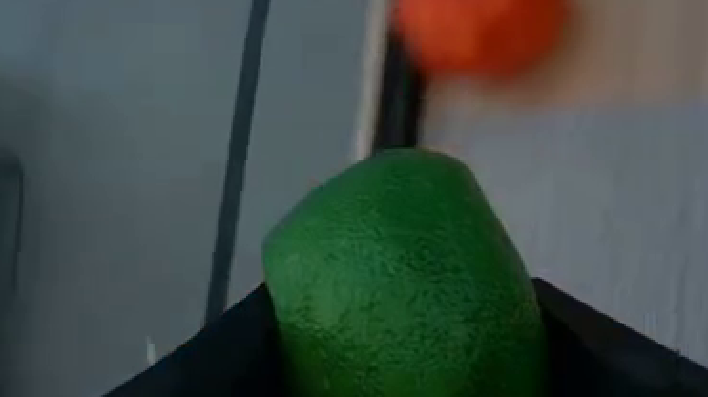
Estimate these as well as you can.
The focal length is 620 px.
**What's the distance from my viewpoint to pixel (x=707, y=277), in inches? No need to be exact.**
About 9 in

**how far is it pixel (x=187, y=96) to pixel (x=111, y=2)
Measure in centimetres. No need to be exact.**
About 66 cm

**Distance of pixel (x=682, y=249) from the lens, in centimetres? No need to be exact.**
About 24 cm

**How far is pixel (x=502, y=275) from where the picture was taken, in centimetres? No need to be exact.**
About 9 cm

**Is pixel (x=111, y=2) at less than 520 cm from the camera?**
Yes

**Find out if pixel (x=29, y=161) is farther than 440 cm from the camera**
No

